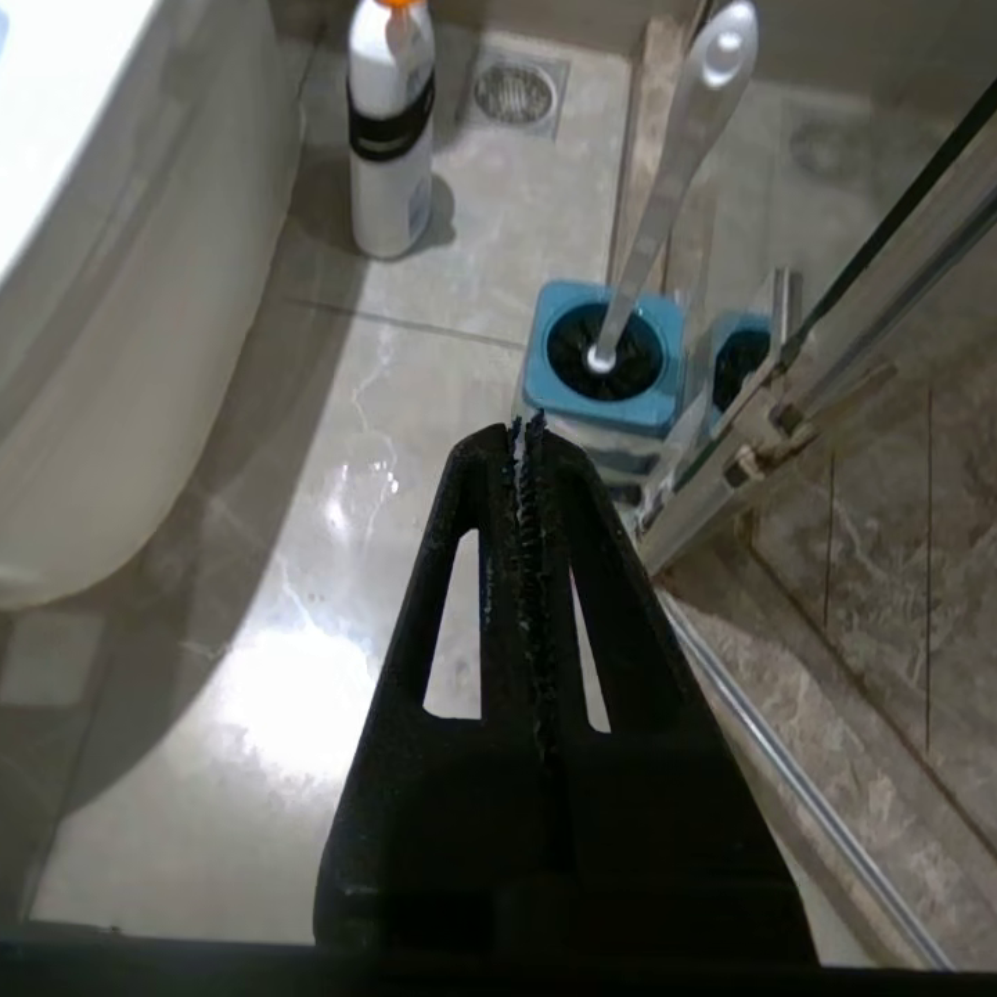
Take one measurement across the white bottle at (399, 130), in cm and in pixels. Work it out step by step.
True size ≈ 6.8 cm
Edges: (346, 130), (432, 130)
Size in the image = 432 - 346 = 86 px
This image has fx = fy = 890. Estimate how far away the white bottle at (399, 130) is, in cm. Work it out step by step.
Depth = focal length · true size / size in the image = 890 · 6.8 / 86 = 70.4 cm
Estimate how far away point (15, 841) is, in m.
0.639
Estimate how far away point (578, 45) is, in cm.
92.3
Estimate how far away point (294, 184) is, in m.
0.842
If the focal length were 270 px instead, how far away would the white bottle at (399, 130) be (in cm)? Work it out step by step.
Depth = focal length · true size / size in the image = 270 · 6.8 / 86 = 21.3 cm
